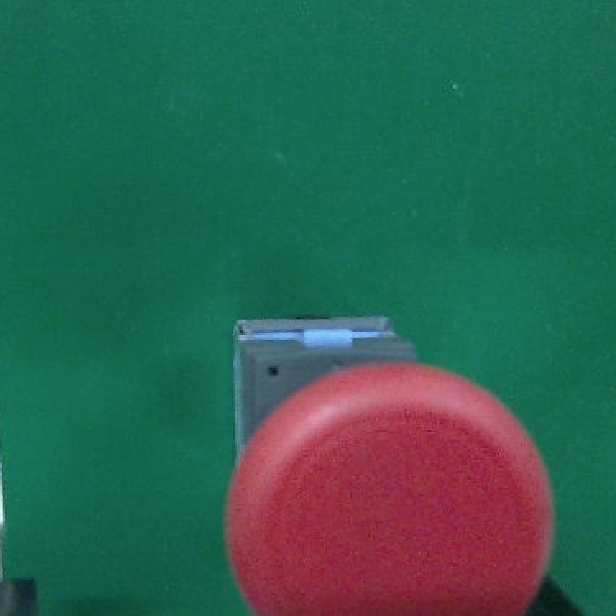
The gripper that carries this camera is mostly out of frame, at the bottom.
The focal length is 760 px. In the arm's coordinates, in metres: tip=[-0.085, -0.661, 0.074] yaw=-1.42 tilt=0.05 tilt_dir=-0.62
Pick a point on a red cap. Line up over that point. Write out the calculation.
Red cap: at (388, 524)
Where the gripper would land: (263, 585)
Gap right in the image ~ 0.011 m
Gap up in the image ~ 0.035 m
Image right, in the arm's axes = (cos(yaw), sin(yaw)) = (cos(-1.42), sin(-1.42)) = (0.150, -0.989)
Image up, in the arm's axes = (-sin(yaw), cos(yaw)) = (0.989, 0.150)
Move = gap right * image right + gap up * image up = 0.011 * (0.150, -0.989) + 0.035 * (0.989, 0.150) = (0.036, -0.006) m
New position = tip + move = (-0.085, -0.661) + (0.036, -0.006) = (-0.049, -0.667) m
Distance to move = sqrt(0.036**2 + (-0.006)**2) = 0.036 m
Already lined up (within 0.02 m)? 0.036 >= 0.02, so no
